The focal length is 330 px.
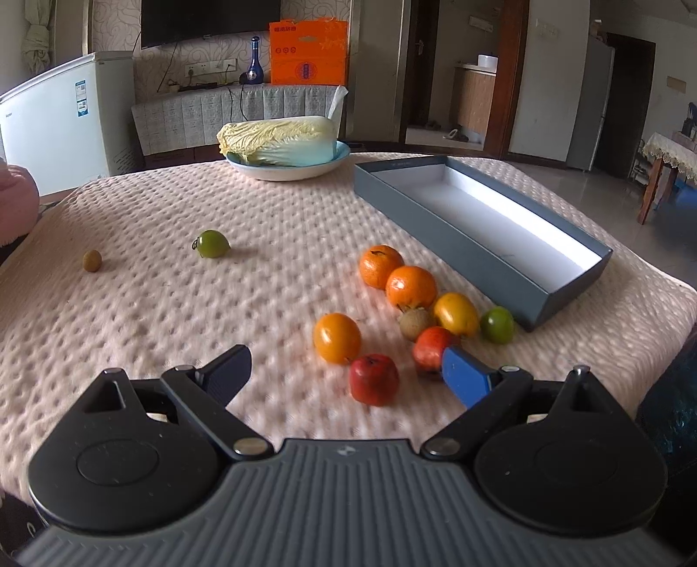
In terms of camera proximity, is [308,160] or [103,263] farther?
[308,160]

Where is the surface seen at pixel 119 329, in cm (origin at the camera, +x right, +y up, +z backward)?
(-18.4, -4.5, -21.3)

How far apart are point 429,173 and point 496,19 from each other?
3.79 metres

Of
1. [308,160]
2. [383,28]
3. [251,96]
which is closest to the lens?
[308,160]

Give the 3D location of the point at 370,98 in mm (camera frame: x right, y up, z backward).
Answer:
(149, 1181, -1974)

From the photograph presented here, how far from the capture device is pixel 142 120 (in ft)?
4.63

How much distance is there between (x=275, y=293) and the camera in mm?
265

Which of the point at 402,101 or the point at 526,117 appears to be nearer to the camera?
the point at 402,101

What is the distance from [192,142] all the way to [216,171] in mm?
1379

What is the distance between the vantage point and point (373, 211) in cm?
39.7

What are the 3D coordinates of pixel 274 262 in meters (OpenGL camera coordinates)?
(-0.069, 0.010, -0.299)

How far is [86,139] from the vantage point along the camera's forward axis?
1.18 metres

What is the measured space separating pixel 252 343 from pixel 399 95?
87.73 inches

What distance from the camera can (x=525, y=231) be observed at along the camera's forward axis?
1.253 feet

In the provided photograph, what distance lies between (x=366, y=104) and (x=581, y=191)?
190.7 centimetres

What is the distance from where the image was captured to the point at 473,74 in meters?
2.70

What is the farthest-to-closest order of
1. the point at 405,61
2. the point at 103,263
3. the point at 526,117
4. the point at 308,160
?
the point at 526,117
the point at 405,61
the point at 308,160
the point at 103,263

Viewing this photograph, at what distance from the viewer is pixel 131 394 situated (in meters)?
0.07

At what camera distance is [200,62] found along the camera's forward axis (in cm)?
161.4

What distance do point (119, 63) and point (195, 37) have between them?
504mm

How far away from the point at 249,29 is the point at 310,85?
63.8cm

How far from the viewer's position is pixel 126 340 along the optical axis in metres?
0.21

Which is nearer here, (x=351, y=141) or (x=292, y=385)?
(x=292, y=385)
